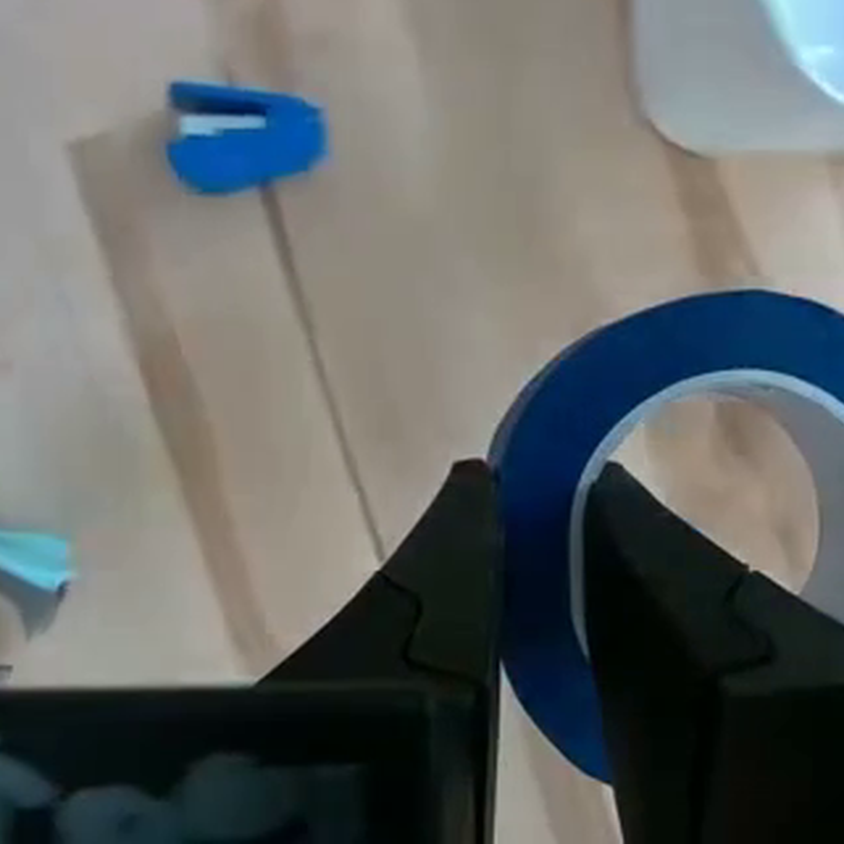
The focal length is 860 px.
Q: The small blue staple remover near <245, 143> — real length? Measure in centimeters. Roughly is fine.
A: 4
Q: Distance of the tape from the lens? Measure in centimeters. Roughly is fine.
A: 11
